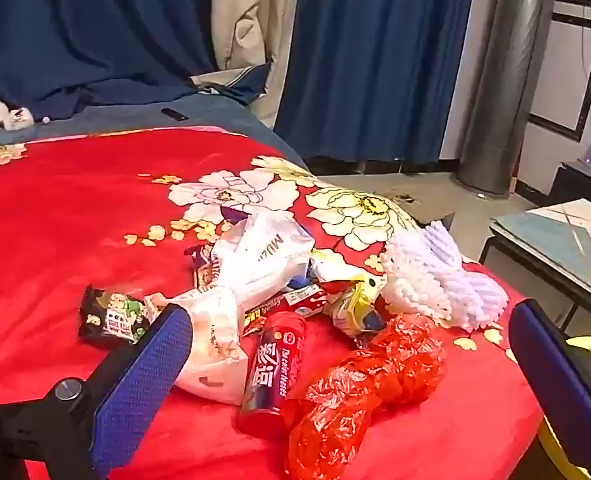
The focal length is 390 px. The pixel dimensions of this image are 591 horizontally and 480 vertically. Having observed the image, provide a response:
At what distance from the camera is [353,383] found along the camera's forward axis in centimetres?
20.6

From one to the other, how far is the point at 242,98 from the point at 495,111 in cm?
157.8

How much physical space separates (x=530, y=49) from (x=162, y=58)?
207.2cm

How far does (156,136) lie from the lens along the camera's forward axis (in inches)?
25.21

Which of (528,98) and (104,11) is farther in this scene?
(528,98)

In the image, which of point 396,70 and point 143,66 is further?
point 396,70

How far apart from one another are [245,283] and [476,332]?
206mm

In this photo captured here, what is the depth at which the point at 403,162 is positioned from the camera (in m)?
2.38

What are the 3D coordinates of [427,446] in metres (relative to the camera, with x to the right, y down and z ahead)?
(0.081, 0.138, 0.219)

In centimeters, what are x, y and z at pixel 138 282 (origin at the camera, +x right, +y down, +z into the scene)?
(-13.9, 3.9, 32.4)

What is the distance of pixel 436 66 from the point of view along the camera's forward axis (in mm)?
2003

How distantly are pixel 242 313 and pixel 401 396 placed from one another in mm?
125

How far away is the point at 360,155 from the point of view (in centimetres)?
220.8

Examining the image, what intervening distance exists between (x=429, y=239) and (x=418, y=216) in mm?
996

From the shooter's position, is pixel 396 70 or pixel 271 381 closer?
pixel 271 381

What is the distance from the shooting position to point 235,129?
115.5 cm

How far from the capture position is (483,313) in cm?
30.6

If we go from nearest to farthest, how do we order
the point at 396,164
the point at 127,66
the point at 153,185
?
the point at 153,185, the point at 127,66, the point at 396,164

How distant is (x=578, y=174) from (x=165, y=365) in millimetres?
2150

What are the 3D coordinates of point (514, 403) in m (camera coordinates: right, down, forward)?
(0.168, 0.135, 0.253)

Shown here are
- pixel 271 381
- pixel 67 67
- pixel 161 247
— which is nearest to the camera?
pixel 271 381

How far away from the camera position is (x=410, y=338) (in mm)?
225

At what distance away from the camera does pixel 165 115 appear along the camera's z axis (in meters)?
1.21
